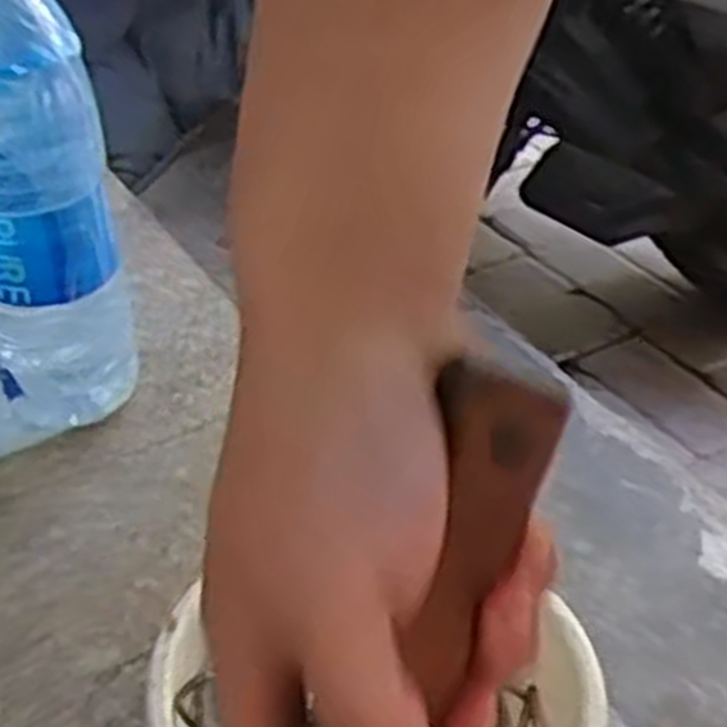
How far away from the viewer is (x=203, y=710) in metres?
0.535

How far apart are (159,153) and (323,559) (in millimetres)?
1274

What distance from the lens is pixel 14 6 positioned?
59.7cm

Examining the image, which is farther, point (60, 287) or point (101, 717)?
point (60, 287)

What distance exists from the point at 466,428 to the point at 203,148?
1.290 meters

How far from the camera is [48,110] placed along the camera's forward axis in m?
0.635

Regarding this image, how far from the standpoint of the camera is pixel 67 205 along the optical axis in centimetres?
65.7

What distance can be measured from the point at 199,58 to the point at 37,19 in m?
0.924

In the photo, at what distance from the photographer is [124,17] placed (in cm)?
142.7

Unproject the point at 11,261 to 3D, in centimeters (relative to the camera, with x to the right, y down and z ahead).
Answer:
(-20.5, -5.9, 66.3)

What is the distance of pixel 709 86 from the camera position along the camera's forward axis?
1246 millimetres

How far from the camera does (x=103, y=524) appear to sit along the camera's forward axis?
2.238 feet

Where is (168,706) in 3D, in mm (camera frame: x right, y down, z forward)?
(-85, 150, 508)

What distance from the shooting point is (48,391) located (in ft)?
2.400

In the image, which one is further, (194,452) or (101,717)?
(194,452)

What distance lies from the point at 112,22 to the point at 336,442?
1.278 metres

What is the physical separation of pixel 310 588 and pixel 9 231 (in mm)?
473

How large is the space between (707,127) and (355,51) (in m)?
1.059

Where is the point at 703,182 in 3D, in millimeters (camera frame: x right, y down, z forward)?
(356, -192, 1284)

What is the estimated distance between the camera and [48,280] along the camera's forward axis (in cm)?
67.2
